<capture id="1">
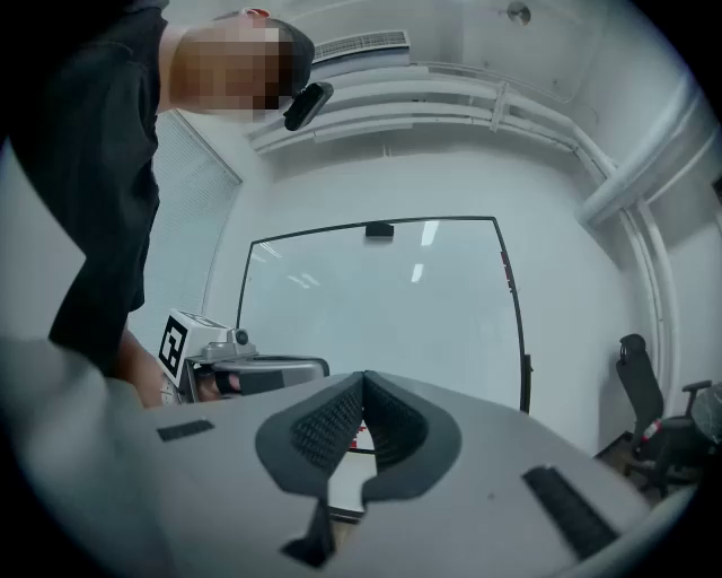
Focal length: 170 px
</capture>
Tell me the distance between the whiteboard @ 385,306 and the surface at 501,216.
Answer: ~112.9 centimeters.
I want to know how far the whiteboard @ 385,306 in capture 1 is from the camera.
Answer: ~63.0 centimeters.
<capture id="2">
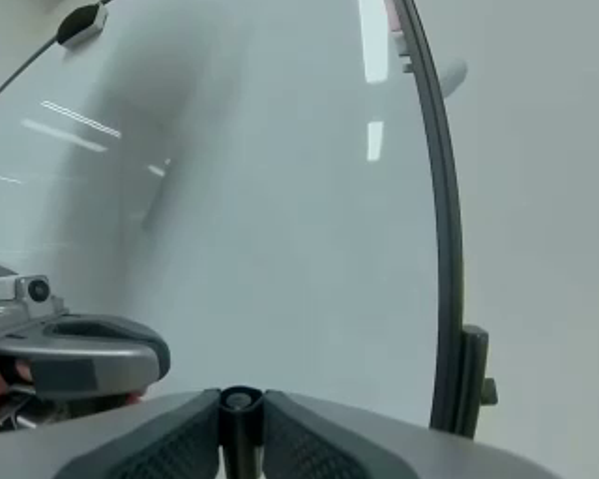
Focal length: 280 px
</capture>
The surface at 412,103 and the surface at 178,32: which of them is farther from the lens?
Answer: The surface at 178,32.
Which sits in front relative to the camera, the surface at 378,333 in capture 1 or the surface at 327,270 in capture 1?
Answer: The surface at 378,333 in capture 1.
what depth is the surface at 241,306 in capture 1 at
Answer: ~77.2 centimeters.
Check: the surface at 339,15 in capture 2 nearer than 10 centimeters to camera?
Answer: No.
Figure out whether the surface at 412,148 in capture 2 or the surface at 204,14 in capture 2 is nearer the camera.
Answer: The surface at 412,148 in capture 2.
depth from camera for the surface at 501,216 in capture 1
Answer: ~96.0 centimeters.
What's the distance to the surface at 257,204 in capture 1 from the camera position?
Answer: ~137.6 centimeters.
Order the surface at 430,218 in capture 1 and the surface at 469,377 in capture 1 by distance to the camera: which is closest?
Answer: The surface at 469,377 in capture 1.
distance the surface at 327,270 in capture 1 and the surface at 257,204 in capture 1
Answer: ~128.3 centimeters.
